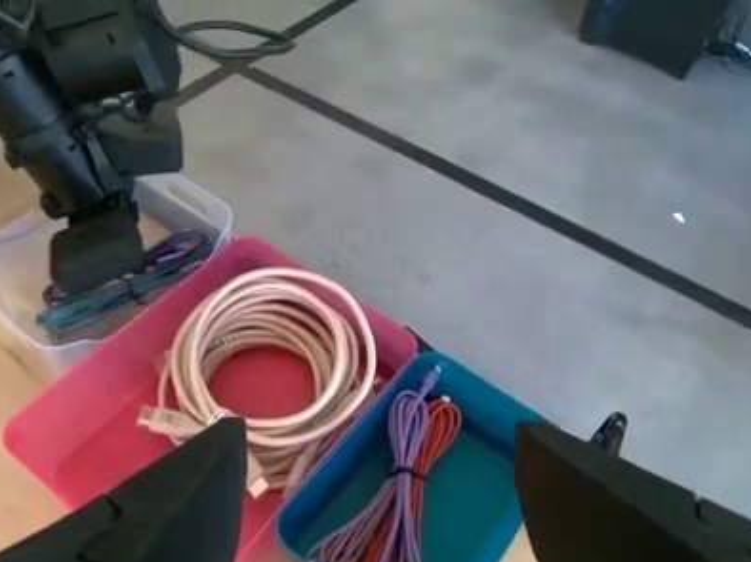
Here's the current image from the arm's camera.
Measured along the approach axis, the fingertips are short of the blue bin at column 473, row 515 by 289 mm.
In the wrist camera view, aligning the jaws with the blue bin takes a move of 97 mm right and 228 mm down.
